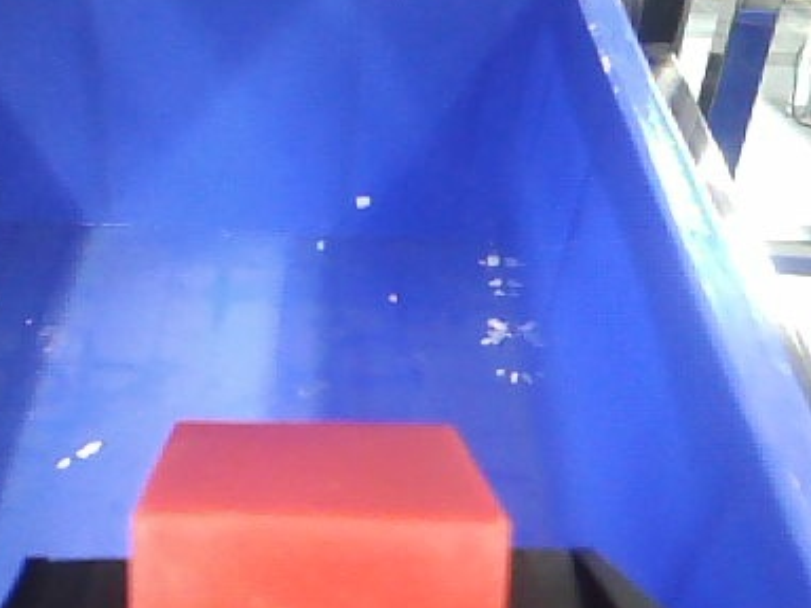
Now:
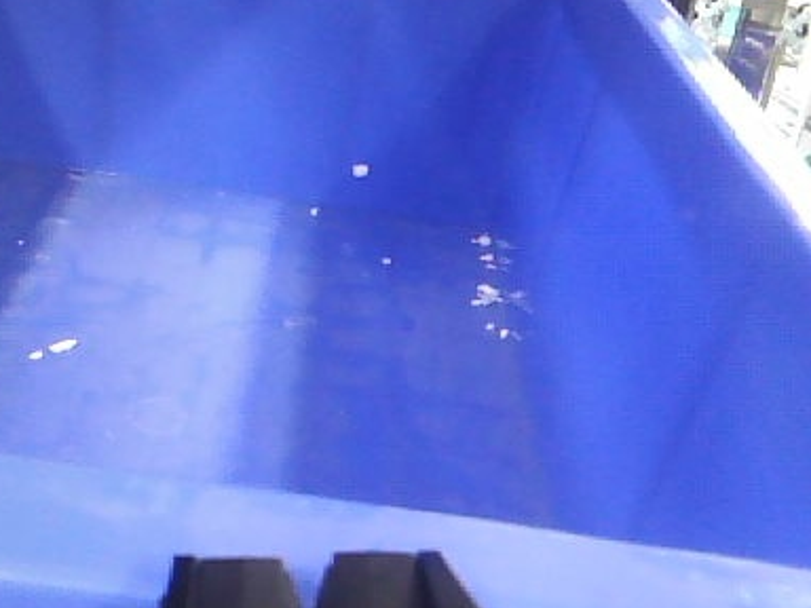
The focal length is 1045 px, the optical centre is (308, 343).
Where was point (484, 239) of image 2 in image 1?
[492, 259]
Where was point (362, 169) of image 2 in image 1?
[364, 201]
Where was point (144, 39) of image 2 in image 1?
[135, 98]
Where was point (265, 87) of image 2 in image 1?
[260, 133]
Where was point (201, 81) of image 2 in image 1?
[196, 132]
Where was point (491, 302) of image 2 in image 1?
[501, 340]
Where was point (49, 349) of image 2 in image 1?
[76, 455]
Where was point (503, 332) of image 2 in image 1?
[514, 375]
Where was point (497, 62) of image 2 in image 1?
[492, 90]
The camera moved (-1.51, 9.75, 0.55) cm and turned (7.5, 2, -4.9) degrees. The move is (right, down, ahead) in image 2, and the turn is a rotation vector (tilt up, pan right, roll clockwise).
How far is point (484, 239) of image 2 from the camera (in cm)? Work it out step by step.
Match in image 1: (492, 259)
Lens distortion: small
Corrected for the turn = (492, 259) rotated by (-7.5, -2, 4.9) degrees = (455, 410)
Parallax in y = 410 - 239 = 171 px
Pixels from centre = 410 - 343 = 67 px
Depth = (focal length * move down - pixels from centre * move ahead) / parallax = (1045 * 9.75 - 67 * 0.55) / 171 = (10188.75 - 36.85) / 171 = 10151.9 / 171 = 59.4 cm
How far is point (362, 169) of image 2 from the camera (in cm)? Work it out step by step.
Match in image 1: (364, 201)
Lens distortion: small
Corrected for the turn = (364, 201) rotated by (-7.5, -2, 4.9) degrees = (333, 342)
Parallax in y = 342 - 169 = 173 px
Pixels from centre = 342 - 343 = -1 px
Depth = (focal length * move down - pixels from centre * move ahead) / parallax = (1045 * 9.75 - (-1) * 0.55) / 173 = (10188.75 - (-0.55)) / 173 = 10189.3 / 173 = 58.9 cm
